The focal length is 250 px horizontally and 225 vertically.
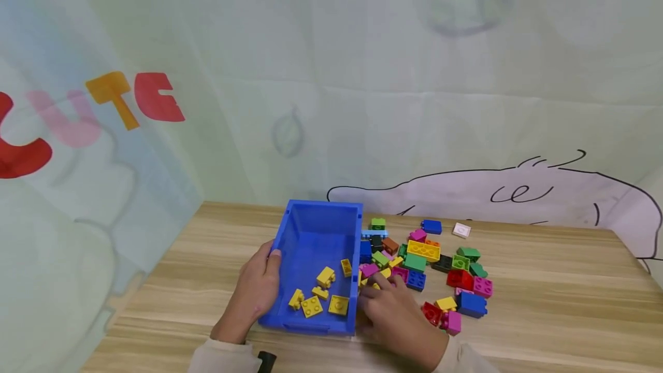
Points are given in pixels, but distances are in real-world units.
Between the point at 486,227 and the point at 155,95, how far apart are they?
29.18 inches

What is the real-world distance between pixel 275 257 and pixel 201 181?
32.9 cm

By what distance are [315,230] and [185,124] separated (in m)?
0.35

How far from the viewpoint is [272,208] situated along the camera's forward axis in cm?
64.8

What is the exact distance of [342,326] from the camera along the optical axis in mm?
386

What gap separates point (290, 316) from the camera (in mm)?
442

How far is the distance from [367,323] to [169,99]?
1.774 ft

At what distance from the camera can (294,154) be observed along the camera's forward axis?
516mm

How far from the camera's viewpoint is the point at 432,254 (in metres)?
0.51

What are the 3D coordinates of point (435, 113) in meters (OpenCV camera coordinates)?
(0.159, -0.137, 0.428)

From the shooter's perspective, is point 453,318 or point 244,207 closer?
point 453,318

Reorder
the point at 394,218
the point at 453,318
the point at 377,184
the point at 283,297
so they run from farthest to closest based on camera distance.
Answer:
1. the point at 394,218
2. the point at 377,184
3. the point at 283,297
4. the point at 453,318

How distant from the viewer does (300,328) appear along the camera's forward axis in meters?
0.40

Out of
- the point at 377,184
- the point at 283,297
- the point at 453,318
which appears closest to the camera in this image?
the point at 453,318

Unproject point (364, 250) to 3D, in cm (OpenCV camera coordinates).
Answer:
(4.7, 14.6, 51.8)

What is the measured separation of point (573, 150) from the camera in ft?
1.47

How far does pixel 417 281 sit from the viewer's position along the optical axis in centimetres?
47.9

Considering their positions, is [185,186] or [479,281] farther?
[185,186]

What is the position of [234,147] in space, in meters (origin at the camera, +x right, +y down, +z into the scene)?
(-0.219, -0.089, 0.520)

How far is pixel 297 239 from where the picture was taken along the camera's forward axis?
0.56 meters

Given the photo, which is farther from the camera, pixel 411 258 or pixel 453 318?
pixel 411 258

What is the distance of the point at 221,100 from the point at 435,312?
55.3 cm

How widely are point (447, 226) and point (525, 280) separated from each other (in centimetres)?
18.1
